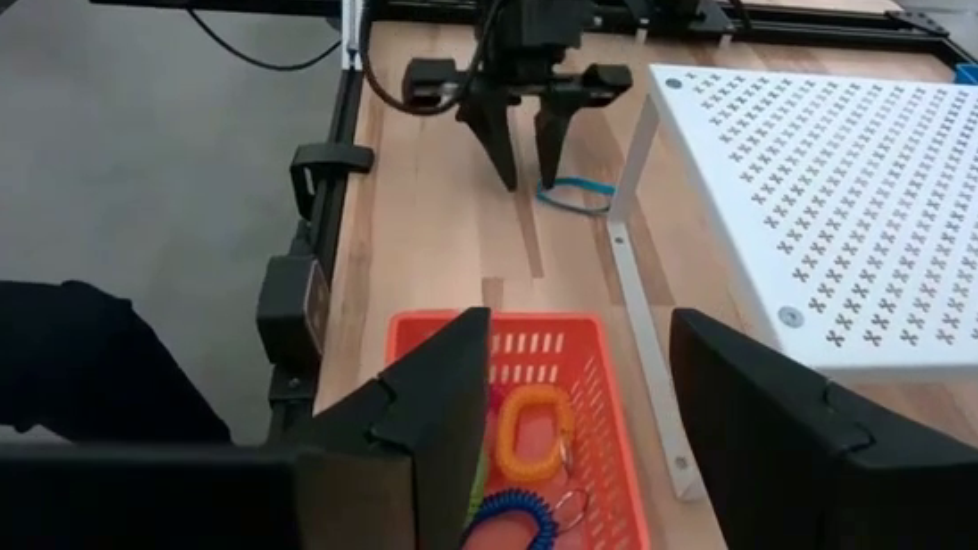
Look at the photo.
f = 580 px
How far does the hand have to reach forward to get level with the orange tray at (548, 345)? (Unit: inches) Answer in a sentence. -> Projected onto the approach axis, the distance from the fingertips to the orange tray at (548, 345) comes to 7.1 in.
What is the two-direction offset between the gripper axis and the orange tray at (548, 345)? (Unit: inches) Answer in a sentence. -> In the tool frame, pointing the fingers straight at the orange tray at (548, 345) calls for a shift of 0.1 in to the right and 4.5 in down.
